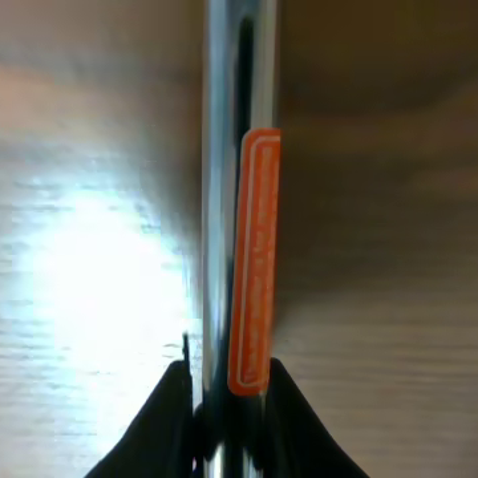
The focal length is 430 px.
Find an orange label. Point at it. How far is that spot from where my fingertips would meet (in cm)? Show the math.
Where the fingertips would meet: pixel (219, 395), depth ≈ 9.5 cm
Orange label: pixel (252, 306), depth ≈ 6.3 cm
Ahead = object depth - fingertip depth = 6.3 - 9.5 = -3.2 cm
Right of the fingertips ≈ 0.5 cm
Down from the fingertips ≈ -2.5 cm
Total distance = √(ahead² + right² + down²) = √((-3.2)² + 0.5² + (-2.5)²) = 4.1 cm
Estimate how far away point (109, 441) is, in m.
0.133
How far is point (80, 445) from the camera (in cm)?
13.4
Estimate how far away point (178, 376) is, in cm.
8.3
